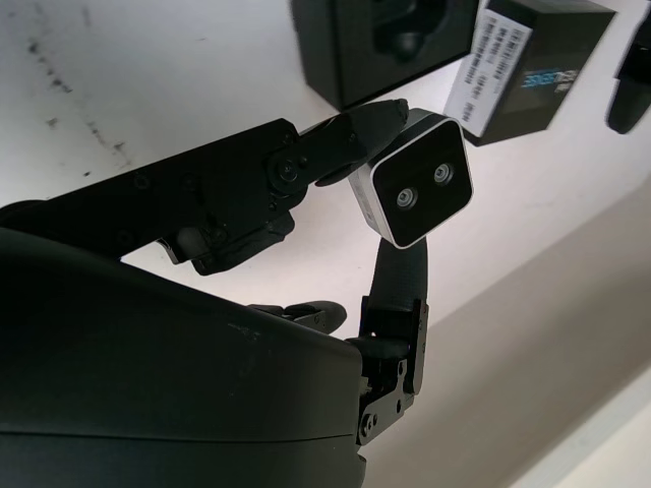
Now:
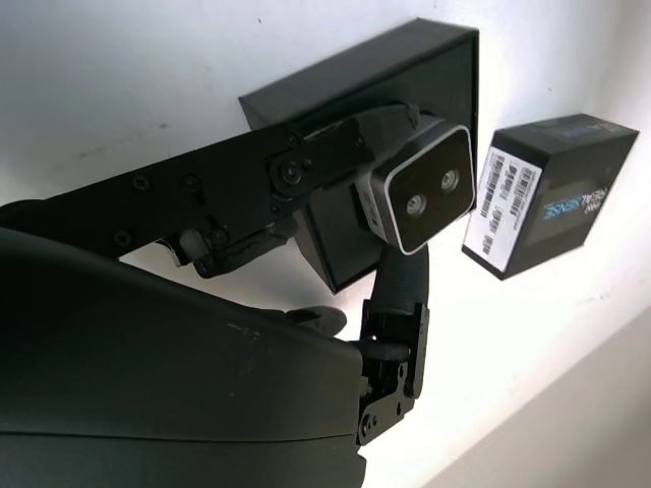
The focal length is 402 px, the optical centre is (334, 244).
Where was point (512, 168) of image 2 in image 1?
[502, 30]
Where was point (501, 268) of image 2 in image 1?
[478, 134]
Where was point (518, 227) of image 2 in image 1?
[499, 91]
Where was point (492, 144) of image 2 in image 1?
[487, 7]
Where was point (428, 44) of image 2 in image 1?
out of view
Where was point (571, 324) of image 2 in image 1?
[519, 228]
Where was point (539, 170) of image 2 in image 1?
[527, 29]
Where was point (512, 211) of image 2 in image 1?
[495, 75]
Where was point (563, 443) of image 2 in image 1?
[494, 339]
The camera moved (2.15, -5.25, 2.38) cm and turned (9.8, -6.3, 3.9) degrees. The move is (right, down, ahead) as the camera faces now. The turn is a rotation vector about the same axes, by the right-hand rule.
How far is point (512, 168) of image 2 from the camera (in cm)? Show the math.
Match in image 1: (502, 30)
Lens distortion: small
With the camera's turn undone = (502, 30) rotated by (-9.8, 6.3, -3.9) degrees = (529, 92)
Disparity in y = 92 - 168 = -76 px
Pixels from centre = 92 - 244 = -152 px
Depth = (focal length * move down - pixels from centre * move ahead) / disparity = (402 * (-5.25) - (-152) * 2.38) / (-76) = (-2110.5 - (-361.76)) / (-76) = -1748.74 / (-76) = 23.0 cm
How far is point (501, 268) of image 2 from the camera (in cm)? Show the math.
Match in image 1: (478, 134)
Lens distortion: small
With the camera's turn undone = (478, 134) rotated by (-9.8, 6.3, -3.9) degrees = (518, 191)
Disparity in y = 191 - 268 = -77 px
Pixels from centre = 191 - 244 = -53 px
Depth = (focal length * move down - pixels from centre * move ahead) / disparity = (402 * (-5.25) - (-53) * 2.38) / (-77) = (-2110.5 - (-126.14)) / (-77) = -1984.36 / (-77) = 25.8 cm
